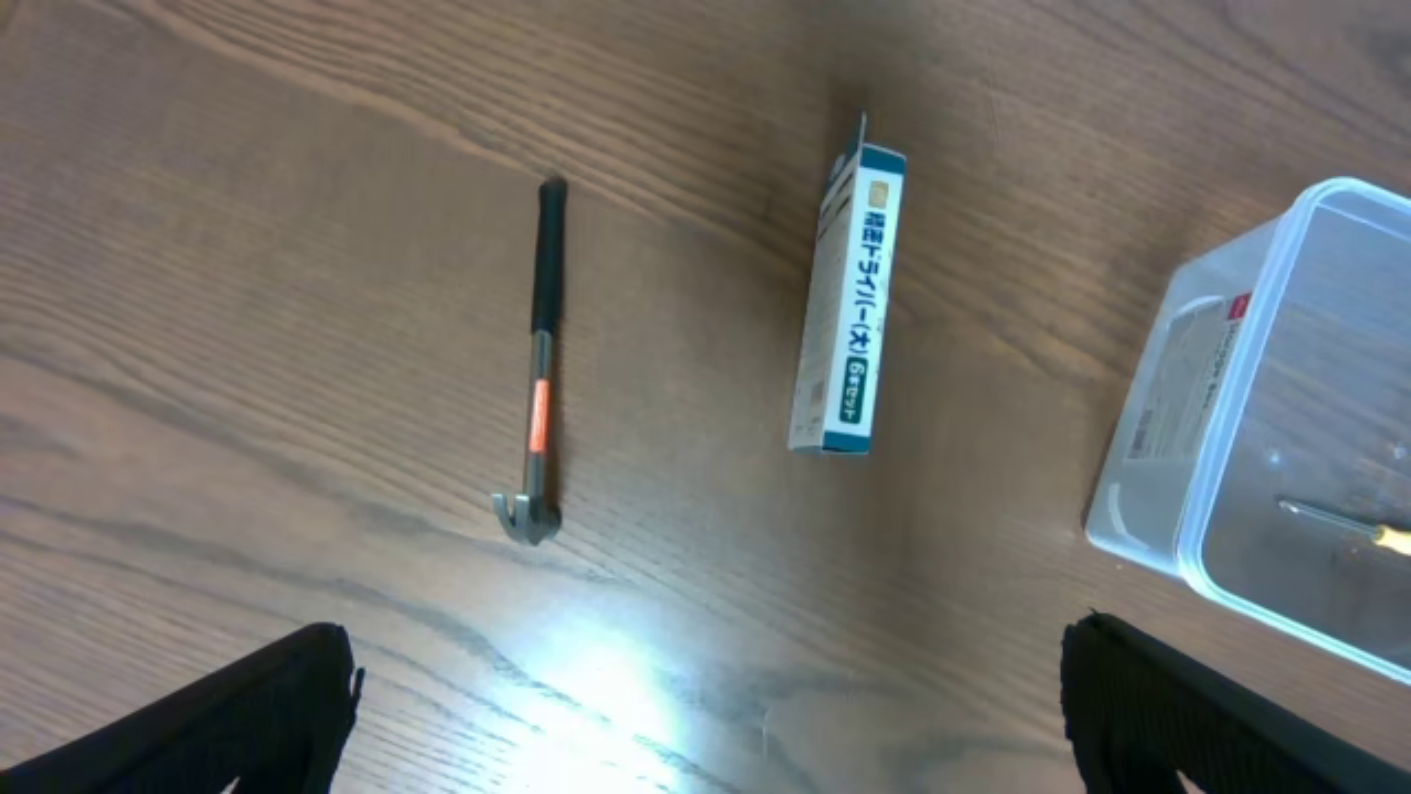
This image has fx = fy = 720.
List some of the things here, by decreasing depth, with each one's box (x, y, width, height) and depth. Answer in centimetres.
clear plastic container: [1087, 179, 324, 505]; 38.8 cm
black hammer: [494, 176, 73, 369]; 31.8 cm
white and blue box: [789, 115, 117, 339]; 30.4 cm

